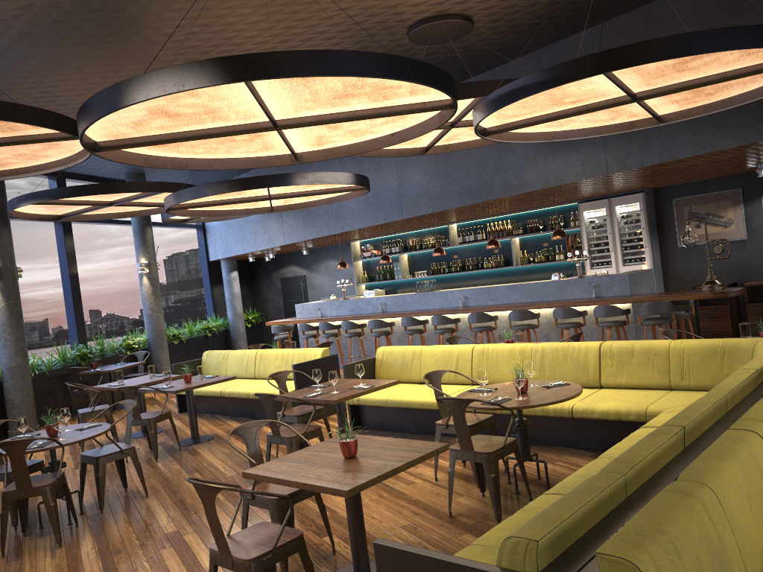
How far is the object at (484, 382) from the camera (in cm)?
537.0
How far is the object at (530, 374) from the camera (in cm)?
549.0
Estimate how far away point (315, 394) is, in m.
6.35
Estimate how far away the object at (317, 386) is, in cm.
681.4
